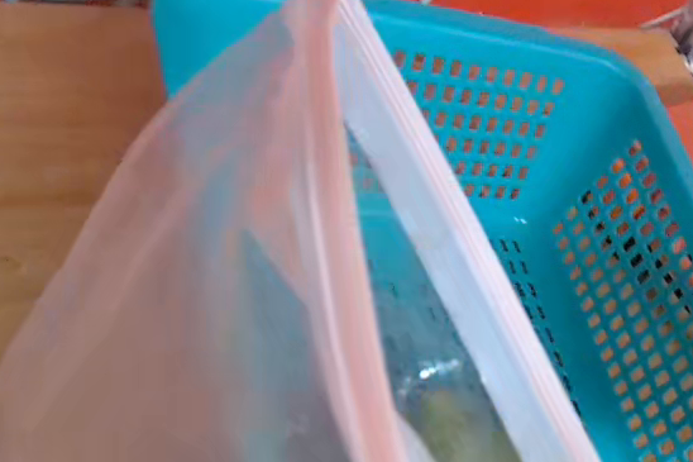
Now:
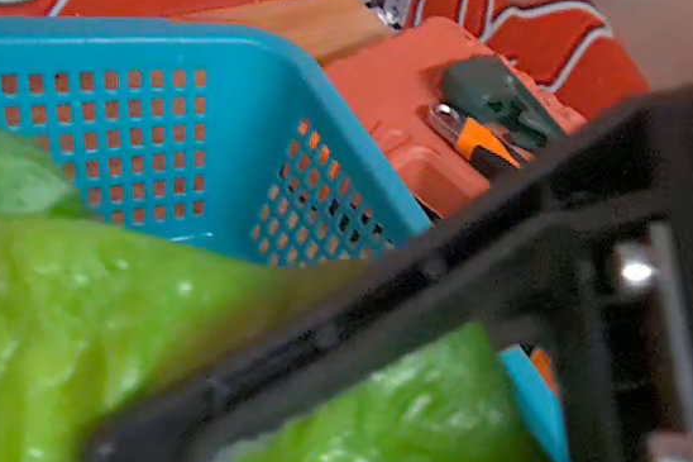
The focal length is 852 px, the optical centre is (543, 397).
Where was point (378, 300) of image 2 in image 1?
moved
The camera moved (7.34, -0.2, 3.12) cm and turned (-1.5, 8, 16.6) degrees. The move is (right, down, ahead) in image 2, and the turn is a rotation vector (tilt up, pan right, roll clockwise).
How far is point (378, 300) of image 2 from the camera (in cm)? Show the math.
Match in image 1: it moved, so can't triangulate
Estimated depth ≈ 11.2 cm
